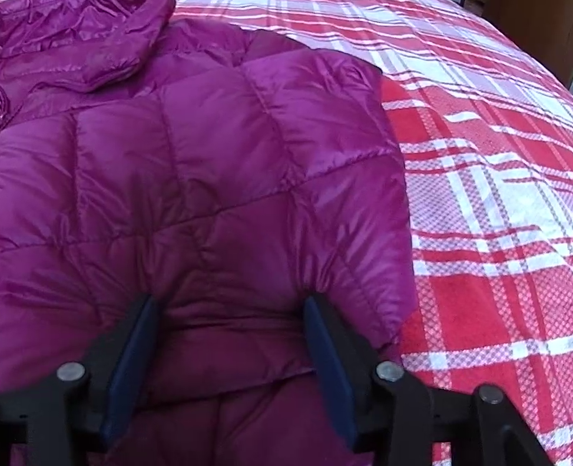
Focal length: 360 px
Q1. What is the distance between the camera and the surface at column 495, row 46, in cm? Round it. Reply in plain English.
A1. The estimated depth of the surface at column 495, row 46 from the camera is 39 cm.

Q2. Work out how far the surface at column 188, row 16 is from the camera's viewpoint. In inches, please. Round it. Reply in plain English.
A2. In this image, the depth of the surface at column 188, row 16 is roughly 13 in.

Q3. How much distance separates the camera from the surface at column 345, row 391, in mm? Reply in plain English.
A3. Seen from the camera, the surface at column 345, row 391 lies at a depth of 75 mm.

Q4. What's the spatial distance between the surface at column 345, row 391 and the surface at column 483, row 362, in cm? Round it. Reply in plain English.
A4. The surface at column 345, row 391 and the surface at column 483, row 362 are 8 cm apart.

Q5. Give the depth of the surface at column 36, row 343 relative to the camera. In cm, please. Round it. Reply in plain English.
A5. In this image, the depth of the surface at column 36, row 343 is roughly 9 cm.

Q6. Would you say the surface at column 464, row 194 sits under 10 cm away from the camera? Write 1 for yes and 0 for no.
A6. 0

